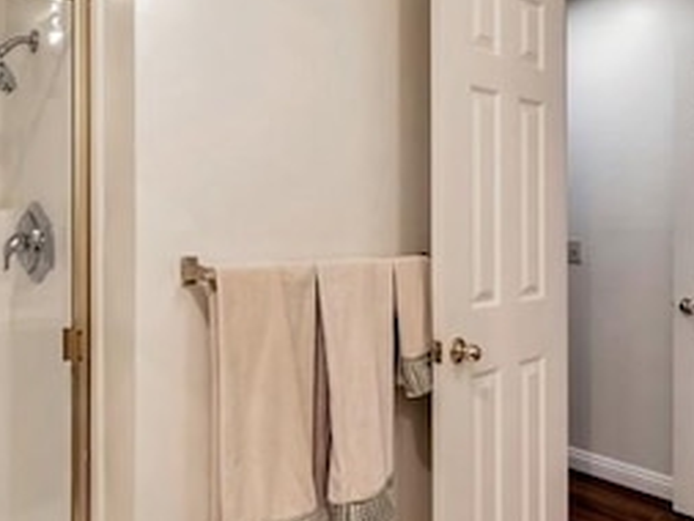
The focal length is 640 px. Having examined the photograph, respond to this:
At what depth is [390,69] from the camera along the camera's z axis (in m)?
1.74

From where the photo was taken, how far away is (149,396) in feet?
4.22

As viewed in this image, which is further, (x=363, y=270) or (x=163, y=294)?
(x=363, y=270)

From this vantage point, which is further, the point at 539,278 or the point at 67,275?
the point at 539,278

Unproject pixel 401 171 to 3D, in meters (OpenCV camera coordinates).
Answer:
(0.13, -0.25, 1.79)

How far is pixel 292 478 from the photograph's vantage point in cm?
141

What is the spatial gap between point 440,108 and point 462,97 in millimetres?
87

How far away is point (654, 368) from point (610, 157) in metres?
0.97

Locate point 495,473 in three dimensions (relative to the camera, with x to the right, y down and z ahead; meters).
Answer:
(0.39, 0.59, 1.86)

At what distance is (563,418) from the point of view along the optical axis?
7.08ft

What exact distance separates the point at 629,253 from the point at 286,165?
2127mm

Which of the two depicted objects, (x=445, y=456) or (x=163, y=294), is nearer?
(x=163, y=294)

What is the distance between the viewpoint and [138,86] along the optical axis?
4.05 ft

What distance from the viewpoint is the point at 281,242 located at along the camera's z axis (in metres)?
1.47

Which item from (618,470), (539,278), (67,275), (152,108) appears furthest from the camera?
(618,470)

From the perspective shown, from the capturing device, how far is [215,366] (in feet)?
4.31

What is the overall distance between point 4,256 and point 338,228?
0.98 m

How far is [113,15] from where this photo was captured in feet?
4.29

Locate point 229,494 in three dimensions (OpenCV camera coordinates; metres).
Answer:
(-0.25, 0.48, 1.32)

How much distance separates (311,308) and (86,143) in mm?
633

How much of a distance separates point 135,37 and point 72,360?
747 millimetres

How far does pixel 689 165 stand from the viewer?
2.78 m

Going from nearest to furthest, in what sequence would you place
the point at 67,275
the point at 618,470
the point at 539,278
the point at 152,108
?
the point at 152,108
the point at 67,275
the point at 539,278
the point at 618,470
